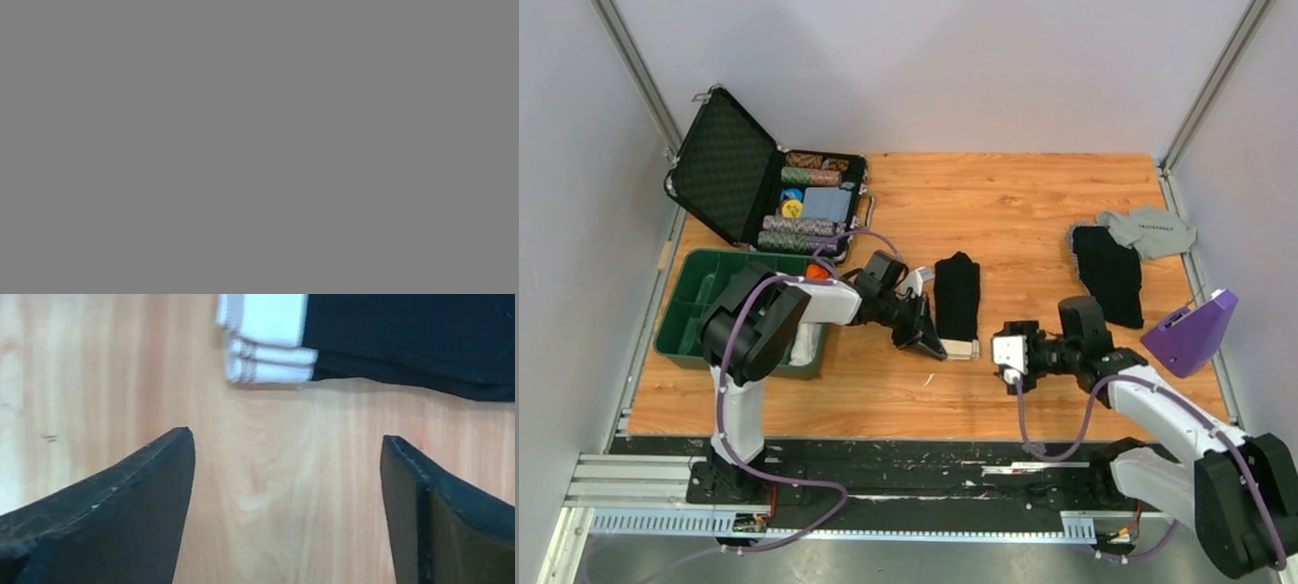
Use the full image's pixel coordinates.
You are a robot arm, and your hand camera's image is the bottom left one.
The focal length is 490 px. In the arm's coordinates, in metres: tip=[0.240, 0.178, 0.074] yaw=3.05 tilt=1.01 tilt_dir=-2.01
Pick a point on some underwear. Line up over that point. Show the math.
Underwear: at (453, 304)
Where the gripper would land: (219, 435)
Offset right in the picture ≈ 0.114 m
Offset up in the picture ≈ 0.063 m
Picture right, in the arm's axes = (cos(yaw), sin(yaw)) = (cos(3.05), sin(3.05)) = (-0.996, 0.091)
Picture up, in the arm's axes = (-sin(yaw), cos(yaw)) = (-0.091, -0.996)
Move = offset right × picture right + offset up × picture up = 0.114 × (-0.996, 0.091) + 0.063 × (-0.091, -0.996) = (-0.119, -0.052) m
Target = tip + move = (0.240, 0.178) + (-0.119, -0.052) = (0.121, 0.126) m
Distance to move = √((-0.119)² + (-0.052)²) = 0.130 m
Already lined up (within 0.02 m)? 0.130 ≥ 0.02, so no
